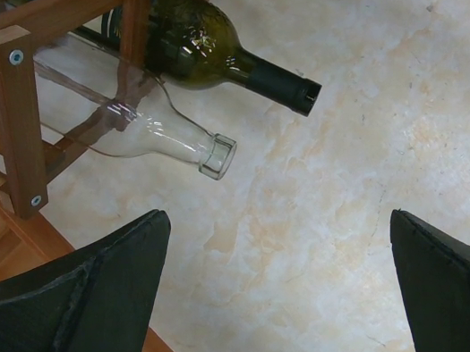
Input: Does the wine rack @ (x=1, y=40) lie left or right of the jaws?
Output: Left.
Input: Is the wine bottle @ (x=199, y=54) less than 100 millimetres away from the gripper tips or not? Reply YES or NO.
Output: NO.
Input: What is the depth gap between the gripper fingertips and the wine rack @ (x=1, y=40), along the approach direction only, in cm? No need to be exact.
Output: 7 centimetres.
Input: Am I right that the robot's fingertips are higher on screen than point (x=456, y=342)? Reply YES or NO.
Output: YES.
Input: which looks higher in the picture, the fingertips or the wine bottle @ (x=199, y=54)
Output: The wine bottle @ (x=199, y=54).
